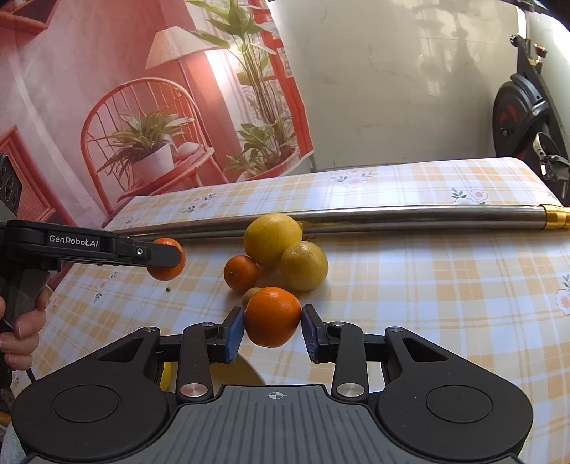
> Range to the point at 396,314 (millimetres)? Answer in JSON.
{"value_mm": 209}
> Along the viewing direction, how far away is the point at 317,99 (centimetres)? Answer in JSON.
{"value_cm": 114.3}
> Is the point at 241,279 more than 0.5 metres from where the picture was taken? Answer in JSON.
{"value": false}
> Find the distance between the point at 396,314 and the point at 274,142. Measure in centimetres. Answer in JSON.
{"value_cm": 97.7}
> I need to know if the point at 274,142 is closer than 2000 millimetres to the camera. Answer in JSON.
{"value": true}
